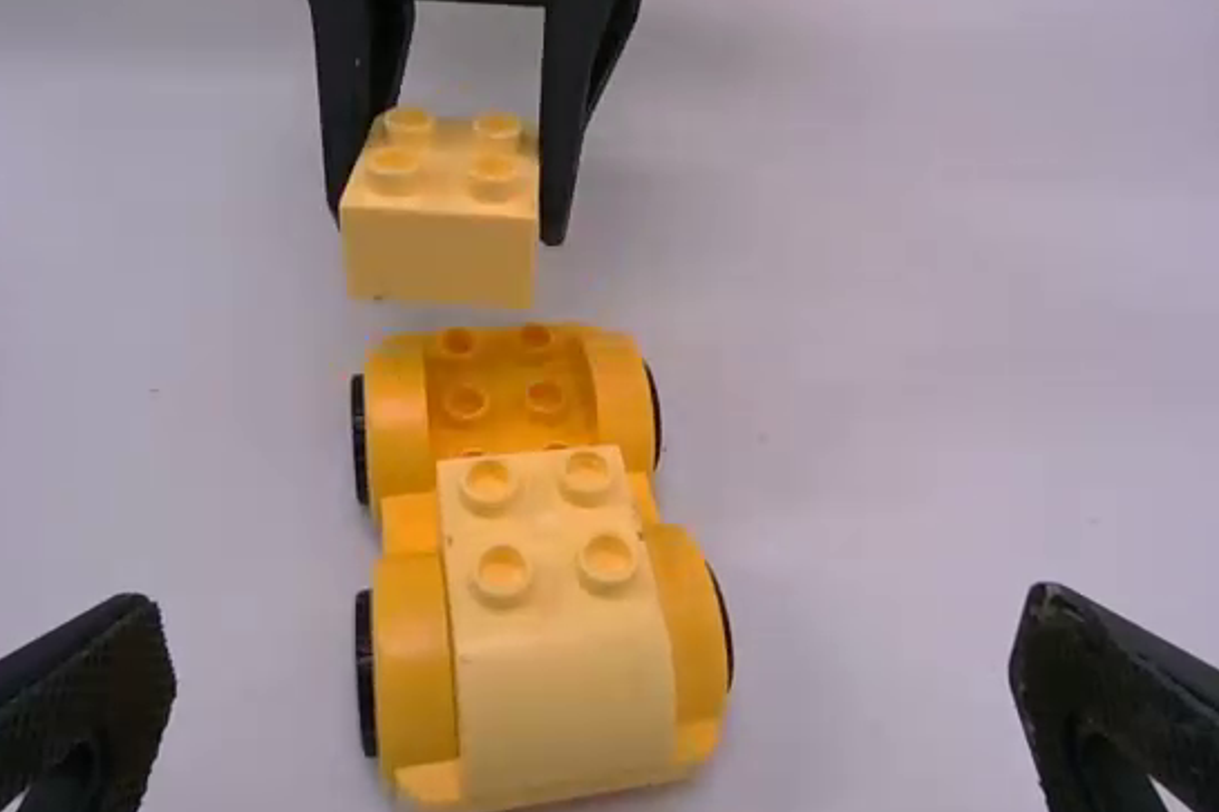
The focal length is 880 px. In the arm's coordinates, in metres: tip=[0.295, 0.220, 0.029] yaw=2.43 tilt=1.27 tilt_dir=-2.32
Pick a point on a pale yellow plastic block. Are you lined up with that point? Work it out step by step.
Pale yellow plastic block: pixel (560, 665)
Spot straight below the gripper: (553, 773)
Gap right in the image ~ 0.000 m
Gap up in the image ~ 0.013 m
Image right, in the arm's axes = (cos(yaw), sin(yaw)) = (cos(2.43), sin(2.43)) = (-0.757, 0.653)
Image up, in the arm's axes = (-sin(yaw), cos(yaw)) = (-0.653, -0.757)
Move = gap right * image right + gap up * image up = 0.000 * (-0.757, 0.653) + 0.013 * (-0.653, -0.757) = (-0.008, -0.010) m
New position = tip + move = (0.295, 0.220) + (-0.008, -0.010) = (0.287, 0.210) m
Distance to move = sqrt((-0.008)**2 + (-0.010)**2) = 0.013 m
Lined up (within 0.02 m)? 0.013 < 0.02, so yes
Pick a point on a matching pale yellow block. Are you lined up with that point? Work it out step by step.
Matching pale yellow block: pixel (439, 238)
Spot straight below the gripper: (553, 773)
Gap right in the image ~ -0.024 m
Gap up in the image ~ 0.068 m
Image right, in the arm's axes = (cos(yaw), sin(yaw)) = (cos(2.43), sin(2.43)) = (-0.757, 0.653)
Image up, in the arm's axes = (-sin(yaw), cos(yaw)) = (-0.653, -0.757)
Move = gap right * image right + gap up * image up = -0.024 * (-0.757, 0.653) + 0.068 * (-0.653, -0.757) = (-0.026, -0.067) m
New position = tip + move = (0.295, 0.220) + (-0.026, -0.067) = (0.269, 0.153) m
Distance to move = sqrt((-0.026)**2 + (-0.067)**2) = 0.072 m
Lined up (within 0.02 m)? 0.072 >= 0.02, so no
